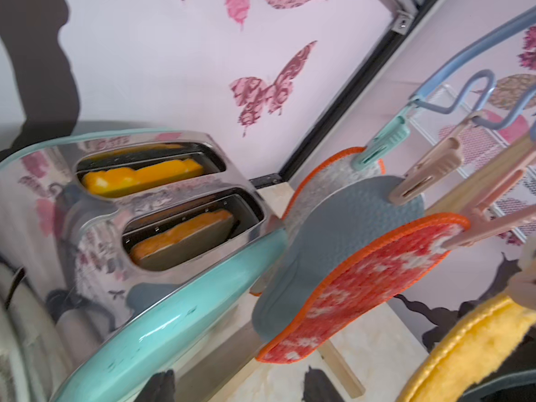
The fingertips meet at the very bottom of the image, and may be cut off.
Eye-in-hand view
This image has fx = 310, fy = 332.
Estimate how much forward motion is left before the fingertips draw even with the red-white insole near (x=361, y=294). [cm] 12.2cm
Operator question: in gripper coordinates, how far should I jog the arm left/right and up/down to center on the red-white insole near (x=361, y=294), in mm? 98mm right / 68mm down
